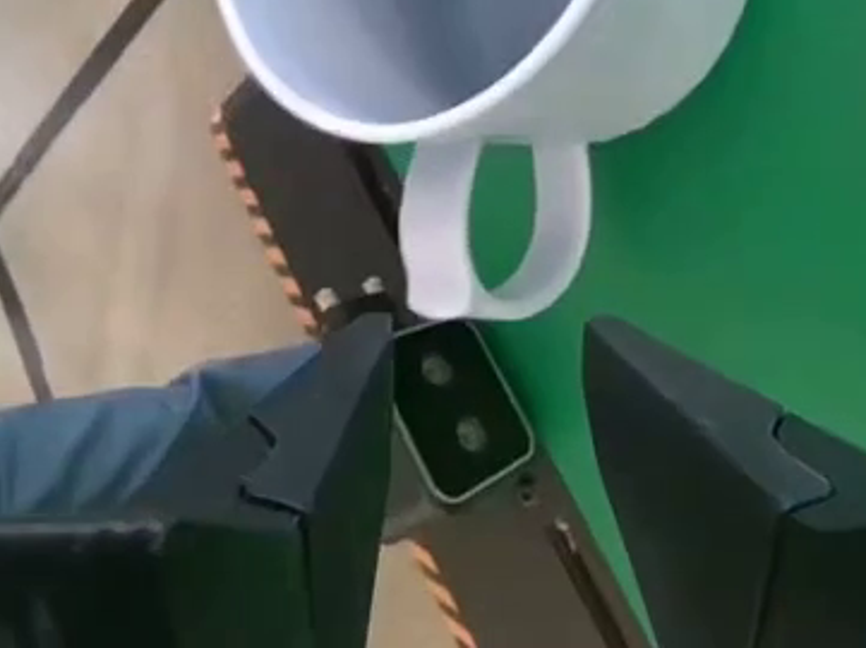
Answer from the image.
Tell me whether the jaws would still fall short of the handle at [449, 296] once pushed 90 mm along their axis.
no
